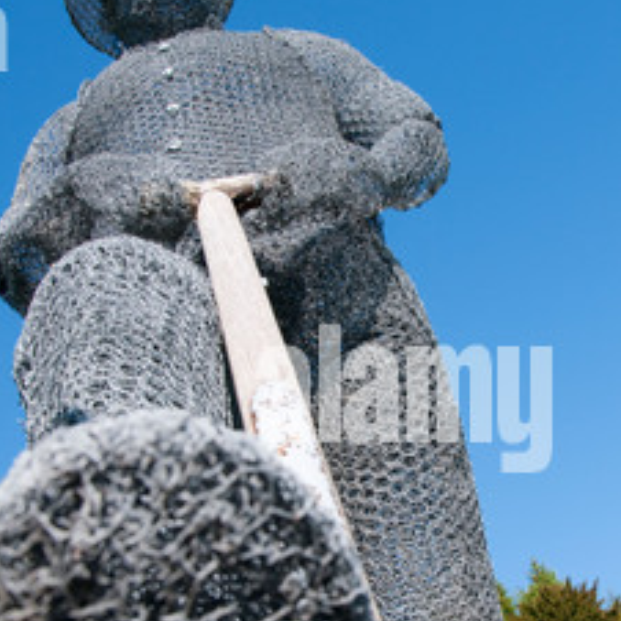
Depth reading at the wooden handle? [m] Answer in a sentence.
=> Relative to the camera, the wooden handle sits at a depth of 1.76 m.
